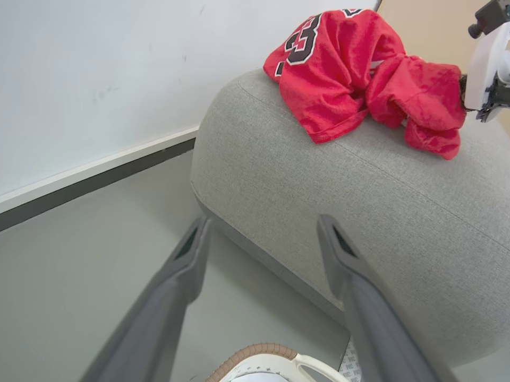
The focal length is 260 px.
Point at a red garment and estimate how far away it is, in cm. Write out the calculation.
Pixel: (344, 46)
Edge pixels: (263, 66), (459, 90)
Apparent size = √((459 - 263)² + (90 - 66)²) = 197 px
Physical size ≈ 25.3 cm
Depth = focal length × physical size / apparent size = 260 × 25.3 / 197 = 33.4 cm
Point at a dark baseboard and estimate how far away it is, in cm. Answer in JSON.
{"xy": [4, 218], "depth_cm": 42.5}
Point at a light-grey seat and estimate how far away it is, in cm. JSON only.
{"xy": [443, 220], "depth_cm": 29.9}
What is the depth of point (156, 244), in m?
0.52
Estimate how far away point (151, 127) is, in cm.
59.4
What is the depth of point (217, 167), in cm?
41.8
